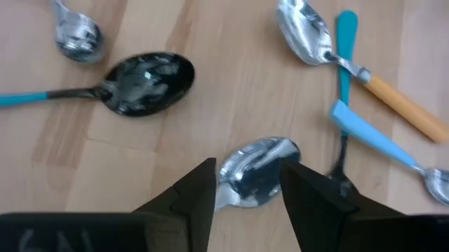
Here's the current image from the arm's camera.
After applying np.flipud to the image, which would appear lower, the orange handle at column 428, row 123 or the silver spoon at column 248, row 179?
the orange handle

If you reflected this image in a mirror held along its bottom edge, would the reflection show the orange handle at column 428, row 123 to the left or right of the silver spoon at column 248, row 179?
right

If the photo were rotated 90 degrees clockwise, which would be further right: the black-bowled spoon at column 147, row 82 or the silver spoon at column 248, row 179?
the black-bowled spoon

If the camera were centred on the black-bowled spoon at column 147, row 82 and should pan to centre the crossing blue handle at column 348, row 121, which pan direction would be an error, right or left?
left

Does nudging the black-bowled spoon at column 147, row 82 on its left side, as the camera sees it, move it farther or closer, relative to the silver spoon at column 248, row 179?
closer

If a cloth is pulled across the picture starting from the right edge, which gets covered first: the orange handle at column 428, row 123 or the crossing blue handle at column 348, row 121?
the orange handle

